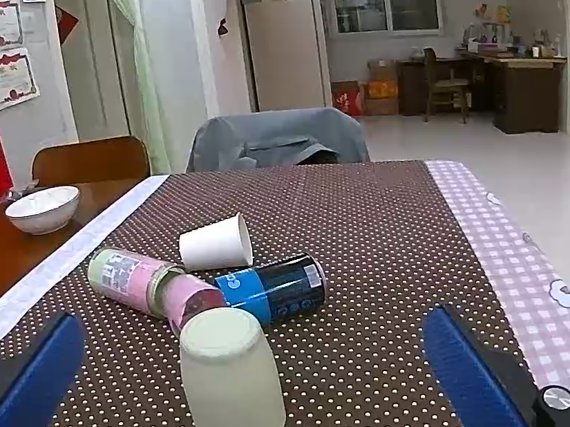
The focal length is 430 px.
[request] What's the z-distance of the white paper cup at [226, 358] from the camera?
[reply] 0.270 metres
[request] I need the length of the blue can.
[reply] 0.104 metres
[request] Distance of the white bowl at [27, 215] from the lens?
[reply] 0.746 metres
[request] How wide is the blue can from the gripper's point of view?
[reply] 0.059 metres
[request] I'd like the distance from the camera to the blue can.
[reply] 0.427 metres
